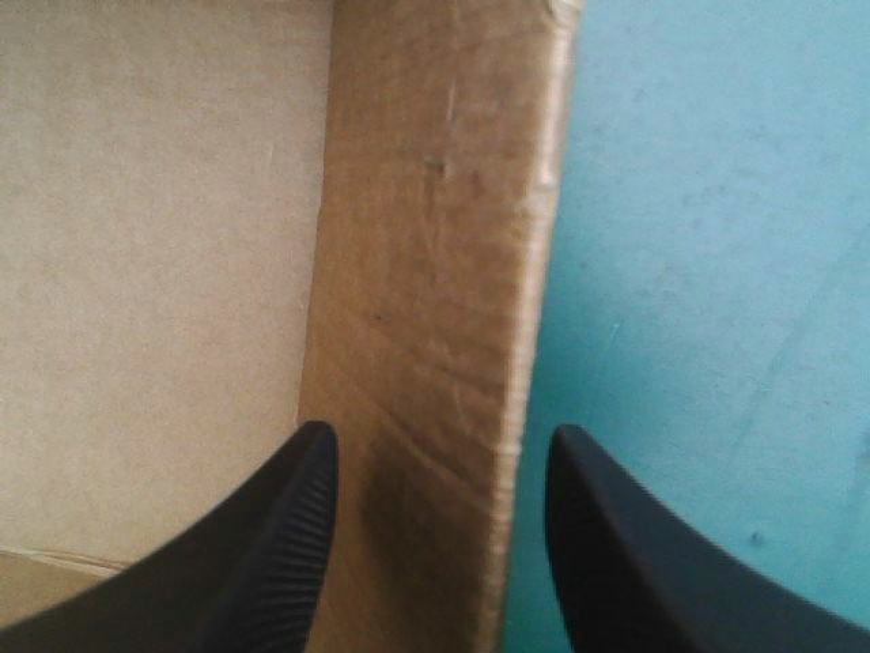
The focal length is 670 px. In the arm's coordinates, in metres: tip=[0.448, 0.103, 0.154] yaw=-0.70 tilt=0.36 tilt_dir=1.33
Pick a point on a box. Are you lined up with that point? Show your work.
Box: at (200, 302)
Where the gripper would land: (477, 397)
Error right in the picture ≈ -0.081 m
Error up in the picture ≈ 0.026 m
Picture right, in the arm's axes = (cos(yaw), sin(yaw)) = (cos(-0.70), sin(-0.70)) = (0.765, -0.644)
Picture up, in the arm's axes = (-sin(yaw), cos(yaw)) = (0.644, 0.765)
Move = error right × picture right + error up × picture up = -0.081 × (0.765, -0.644) + 0.026 × (0.644, 0.765) = (-0.045, 0.072) m
Goal = tip + move = (0.448, 0.103) + (-0.045, 0.072) = (0.403, 0.175) m
Distance to move = √((-0.045)² + 0.072²) = 0.085 m
Lined up (within 0.02 m)? 0.085 ≥ 0.02, so no
